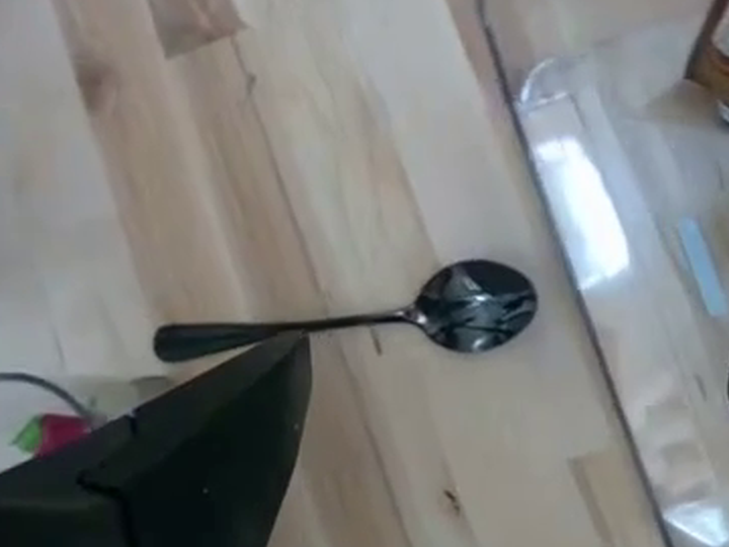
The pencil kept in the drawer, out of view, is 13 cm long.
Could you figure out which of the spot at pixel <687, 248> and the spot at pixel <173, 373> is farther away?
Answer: The spot at pixel <173, 373> lies farther out.
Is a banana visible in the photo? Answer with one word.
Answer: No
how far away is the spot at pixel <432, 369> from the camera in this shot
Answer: Roughly 29.0 centimetres.
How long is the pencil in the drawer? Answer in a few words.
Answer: 13 cm long
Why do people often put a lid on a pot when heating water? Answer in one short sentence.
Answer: A lid traps heat so the water boils sooner.
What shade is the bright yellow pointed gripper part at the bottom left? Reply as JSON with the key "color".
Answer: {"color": "black"}
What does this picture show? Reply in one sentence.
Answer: A shiny dark spoon lies on a pale wooden surface, with a black gripper part in front of it and a clear plastic item to the right.
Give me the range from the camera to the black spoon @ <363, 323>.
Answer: It's roughly 29.5 centimetres from the lens.
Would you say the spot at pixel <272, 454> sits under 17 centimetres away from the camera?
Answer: yep
